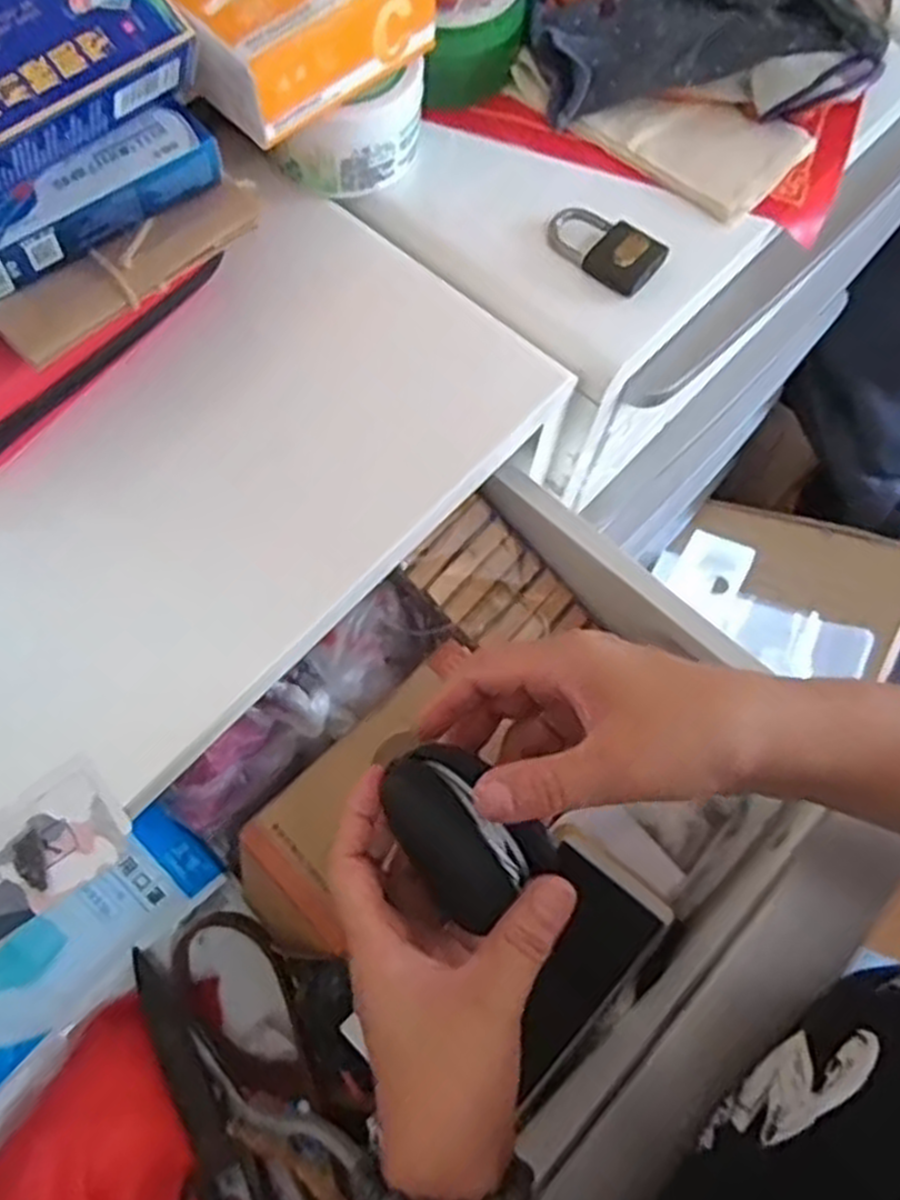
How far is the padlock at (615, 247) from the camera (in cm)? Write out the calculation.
Edges: (553, 216), (653, 276)
True size ~ 6.8 cm
Apparent size = sqrt((653 - 553)**2 + (276 - 216)**2) = 117 px
Focal length ~ 850 px
Depth = focal length * true size / apparent size = 850 * 6.8 / 117 = 49.4 cm
